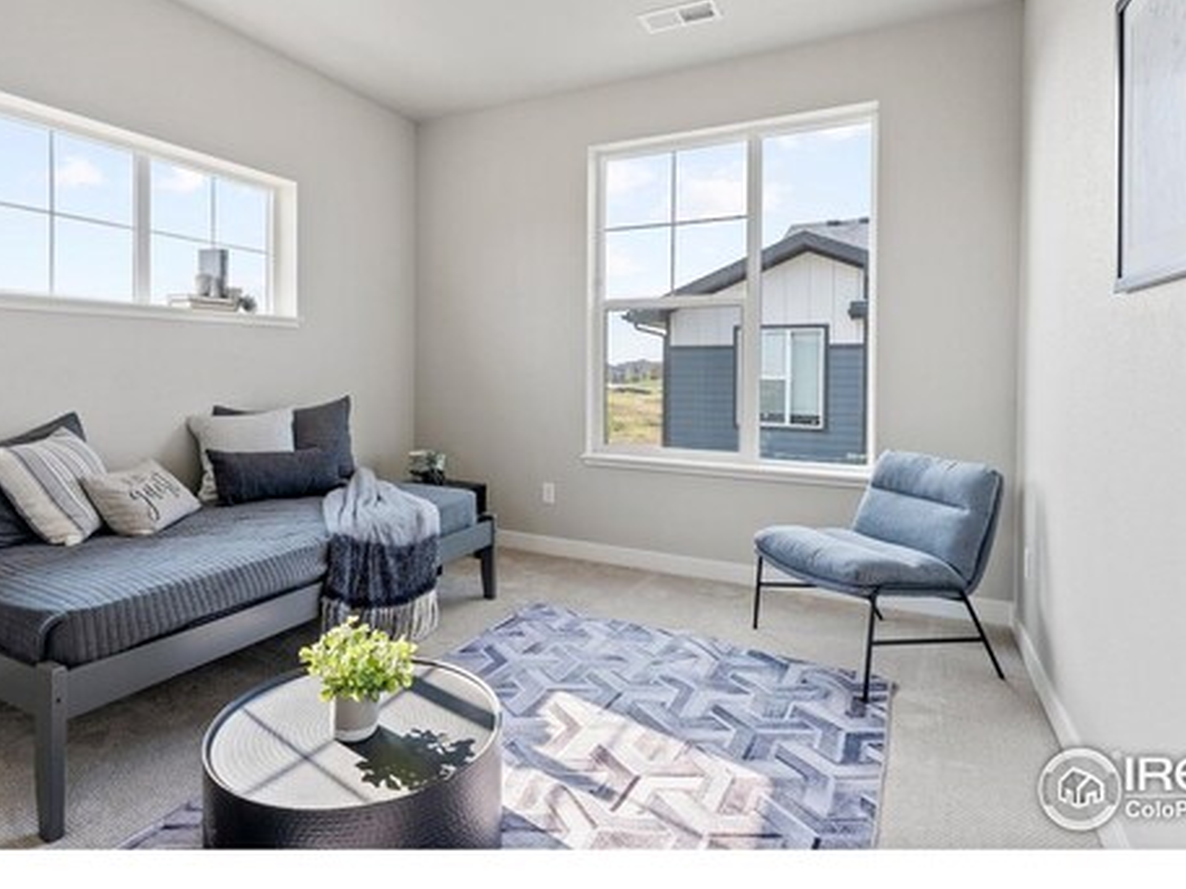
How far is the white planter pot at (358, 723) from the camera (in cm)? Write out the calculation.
Edges: (331, 719), (378, 719)
Actual size ≈ 9.8 cm
Size in pixels = 378 − 331 = 47 px
Focal length ≈ 740 px
Depth = focal length × actual size / size in pixels = 740 × 9.8 / 47 = 154.3 cm
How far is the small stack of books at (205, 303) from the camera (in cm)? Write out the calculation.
Edges: (167, 303), (245, 303)
Actual size ≈ 36.6 cm
Size in pixels = 245 − 167 = 78 px
Depth = focal length × actual size / size in pixels = 740 × 36.6 / 78 = 347.2 cm
